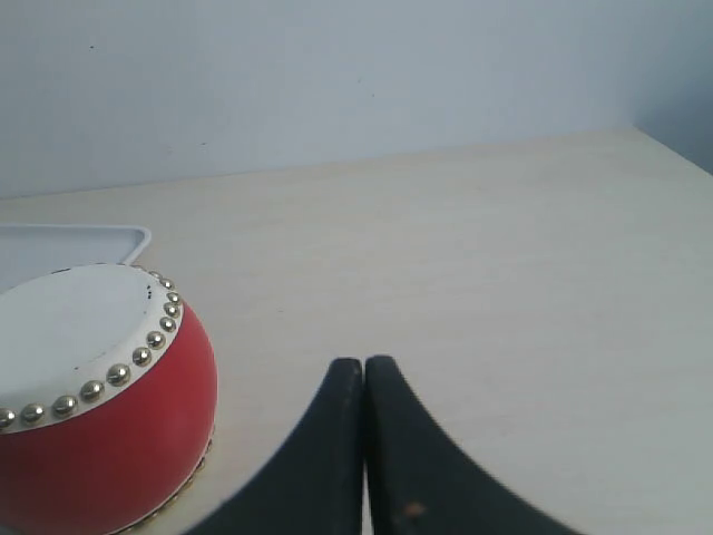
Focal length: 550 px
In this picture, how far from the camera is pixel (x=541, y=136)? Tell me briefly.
The camera is 68.8 centimetres from pixel (x=541, y=136).
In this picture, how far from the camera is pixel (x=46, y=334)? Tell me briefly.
The camera is 26.9 centimetres from pixel (x=46, y=334).
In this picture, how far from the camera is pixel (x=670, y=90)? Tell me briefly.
The camera is 67.4 centimetres from pixel (x=670, y=90).
